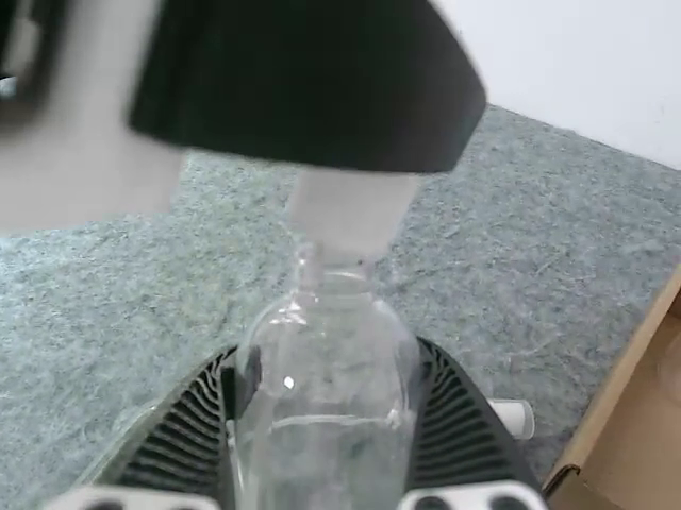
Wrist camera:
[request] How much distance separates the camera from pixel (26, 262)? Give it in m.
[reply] 0.30m
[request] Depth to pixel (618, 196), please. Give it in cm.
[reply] 34cm
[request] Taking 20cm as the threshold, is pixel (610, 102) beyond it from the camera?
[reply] yes
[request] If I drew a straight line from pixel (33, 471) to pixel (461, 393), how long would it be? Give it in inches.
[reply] 8in
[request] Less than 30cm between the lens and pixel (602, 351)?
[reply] yes
